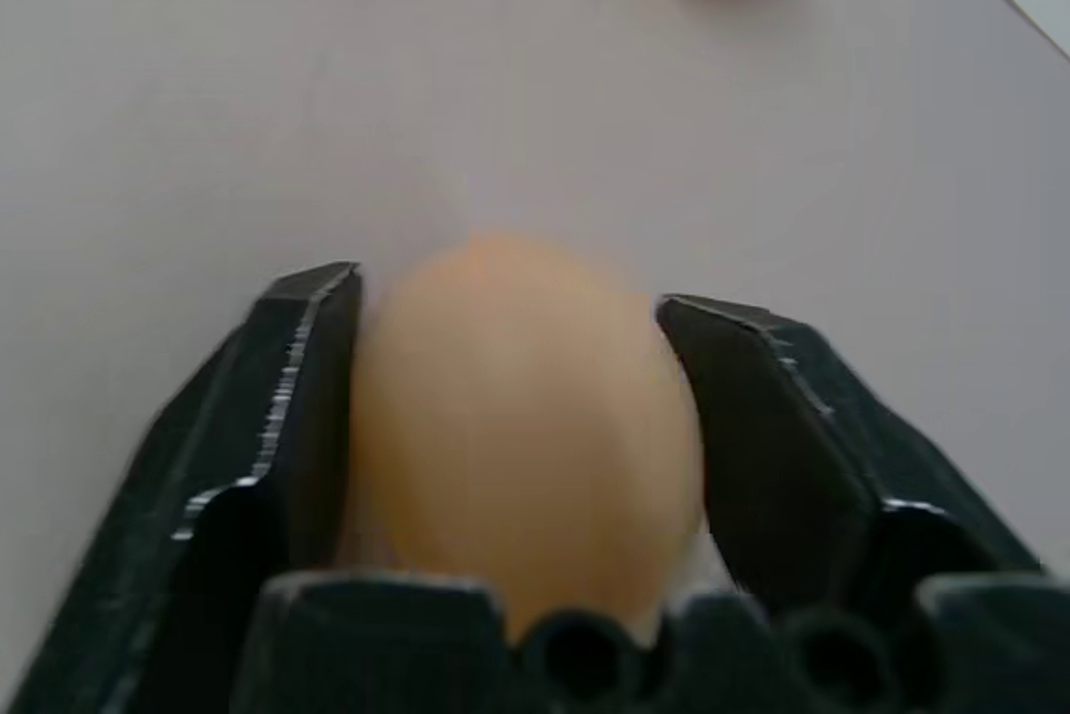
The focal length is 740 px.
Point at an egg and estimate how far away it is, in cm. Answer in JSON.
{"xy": [530, 451], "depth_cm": 7.4}
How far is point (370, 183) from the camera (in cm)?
11.4
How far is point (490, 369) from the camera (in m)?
0.076
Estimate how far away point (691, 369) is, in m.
0.087
